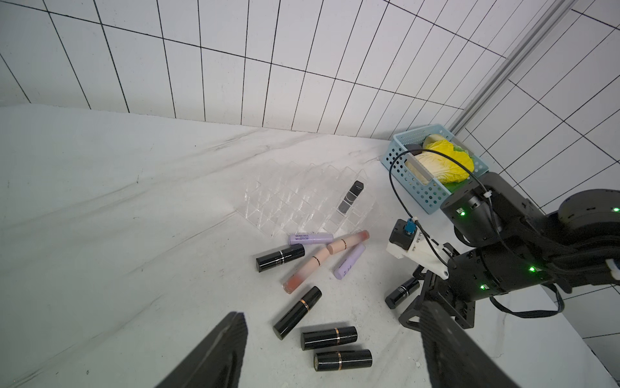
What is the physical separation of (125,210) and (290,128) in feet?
1.255

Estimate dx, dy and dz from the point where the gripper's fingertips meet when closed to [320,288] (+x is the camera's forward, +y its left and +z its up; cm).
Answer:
(25.3, 0.1, -8.9)

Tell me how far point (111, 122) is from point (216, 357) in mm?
492

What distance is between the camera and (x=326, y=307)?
1.100 ft

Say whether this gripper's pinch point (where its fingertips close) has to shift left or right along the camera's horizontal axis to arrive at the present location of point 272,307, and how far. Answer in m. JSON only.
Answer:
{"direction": "left", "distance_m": 0.068}

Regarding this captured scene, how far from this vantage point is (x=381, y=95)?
598 mm

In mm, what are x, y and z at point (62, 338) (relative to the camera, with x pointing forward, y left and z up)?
(223, 265, -136)

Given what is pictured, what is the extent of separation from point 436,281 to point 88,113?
0.617 meters

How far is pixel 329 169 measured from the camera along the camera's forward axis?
52.1cm

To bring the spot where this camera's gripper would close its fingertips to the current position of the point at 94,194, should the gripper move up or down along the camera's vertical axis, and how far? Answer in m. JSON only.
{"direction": "up", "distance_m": 0.051}

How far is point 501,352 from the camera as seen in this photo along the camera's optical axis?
396 millimetres

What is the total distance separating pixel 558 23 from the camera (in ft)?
1.800

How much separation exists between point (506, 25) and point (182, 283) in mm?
874

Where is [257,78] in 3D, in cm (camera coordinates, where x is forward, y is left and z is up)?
(46.4, 13.5, 23.4)

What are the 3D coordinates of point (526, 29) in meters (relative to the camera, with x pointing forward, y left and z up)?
(0.579, -0.546, 0.414)

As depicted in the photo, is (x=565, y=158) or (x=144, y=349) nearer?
(x=144, y=349)

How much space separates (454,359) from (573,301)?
0.776 meters

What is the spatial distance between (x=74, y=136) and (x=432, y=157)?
2.361 ft

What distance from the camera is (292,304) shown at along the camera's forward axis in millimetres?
320

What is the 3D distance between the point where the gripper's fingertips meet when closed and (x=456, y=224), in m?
0.220

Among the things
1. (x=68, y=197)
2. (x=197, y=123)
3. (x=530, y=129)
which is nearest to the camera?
(x=68, y=197)

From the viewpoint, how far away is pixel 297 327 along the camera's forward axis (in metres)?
0.305

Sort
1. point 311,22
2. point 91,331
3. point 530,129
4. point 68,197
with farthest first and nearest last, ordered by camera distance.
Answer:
point 530,129
point 311,22
point 68,197
point 91,331

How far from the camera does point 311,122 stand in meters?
0.589

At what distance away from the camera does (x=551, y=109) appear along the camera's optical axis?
0.567m

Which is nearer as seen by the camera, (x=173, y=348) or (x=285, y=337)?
(x=173, y=348)

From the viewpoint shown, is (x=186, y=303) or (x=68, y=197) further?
(x=68, y=197)
